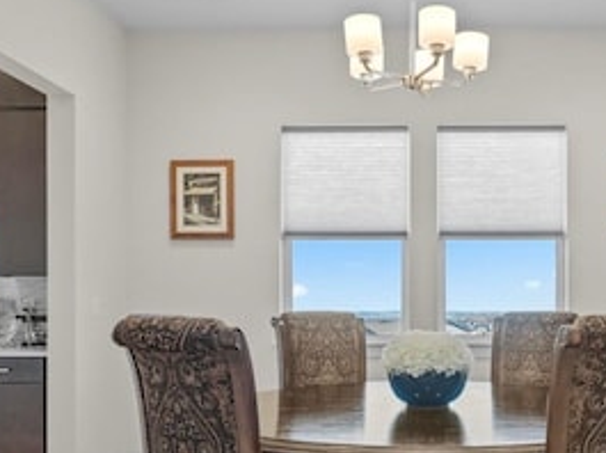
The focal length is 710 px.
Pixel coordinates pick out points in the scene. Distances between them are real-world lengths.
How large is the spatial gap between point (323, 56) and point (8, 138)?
1.93 meters

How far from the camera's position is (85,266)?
14.1 ft

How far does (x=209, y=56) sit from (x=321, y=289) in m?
1.64

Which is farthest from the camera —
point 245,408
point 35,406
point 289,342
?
point 35,406

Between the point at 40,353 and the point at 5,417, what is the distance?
0.41m

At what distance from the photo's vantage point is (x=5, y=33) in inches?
146

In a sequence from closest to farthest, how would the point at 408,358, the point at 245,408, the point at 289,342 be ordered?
the point at 245,408, the point at 408,358, the point at 289,342

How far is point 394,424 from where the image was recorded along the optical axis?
2.01m

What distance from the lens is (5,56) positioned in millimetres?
3716

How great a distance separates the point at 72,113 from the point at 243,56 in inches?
44.5

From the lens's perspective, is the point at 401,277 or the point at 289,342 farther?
the point at 401,277

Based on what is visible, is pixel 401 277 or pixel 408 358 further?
pixel 401 277

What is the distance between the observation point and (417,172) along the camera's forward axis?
455 centimetres

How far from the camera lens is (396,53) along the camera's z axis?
464 centimetres

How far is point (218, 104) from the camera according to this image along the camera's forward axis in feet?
15.8

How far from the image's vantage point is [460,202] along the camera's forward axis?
449 centimetres

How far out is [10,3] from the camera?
3.76 m

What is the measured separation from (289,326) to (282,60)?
2.08 meters

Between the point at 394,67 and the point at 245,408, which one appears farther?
the point at 394,67

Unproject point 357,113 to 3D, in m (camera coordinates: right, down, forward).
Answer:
(0.37, -0.70, 4.63)

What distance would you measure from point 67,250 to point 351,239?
164 centimetres

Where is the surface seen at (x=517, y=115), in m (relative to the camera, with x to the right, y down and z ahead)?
(1.38, -0.70, 4.46)

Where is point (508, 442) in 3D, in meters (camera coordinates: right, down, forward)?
(0.52, 0.55, 1.69)
